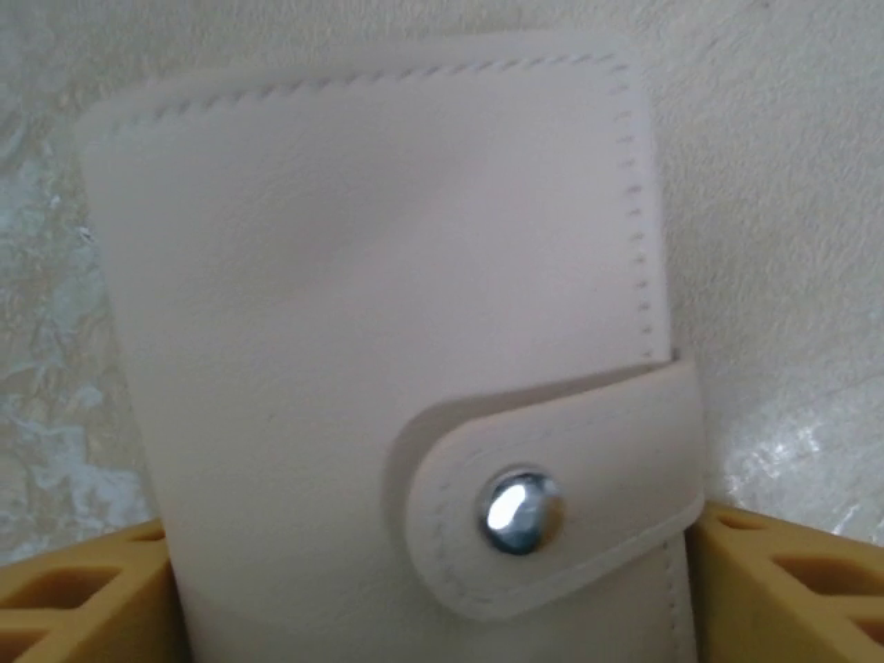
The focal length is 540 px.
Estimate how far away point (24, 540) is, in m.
0.098
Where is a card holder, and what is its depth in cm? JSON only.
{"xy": [373, 318], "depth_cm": 6.0}
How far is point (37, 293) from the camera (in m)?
0.094
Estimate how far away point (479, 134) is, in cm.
6.1
